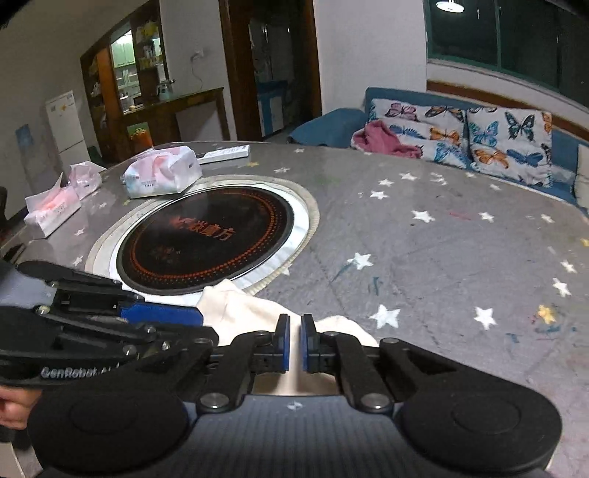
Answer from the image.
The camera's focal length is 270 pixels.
What depth does the camera see the tissue packs near 162,175 at? Reply in plain English.
396 millimetres or so.
What depth does the camera see the spot at 381,281 at? Reply in plain English.
226 millimetres or so.
What depth does the camera see the spot at 263,211 at? Reply in plain English.
350 millimetres or so.
What depth does the camera see the spot at 355,416 at? Reply in plain English.
48 millimetres or so.
What depth does the camera see the spot at 121,85 at? Reply in plain English.
2932 millimetres or so.
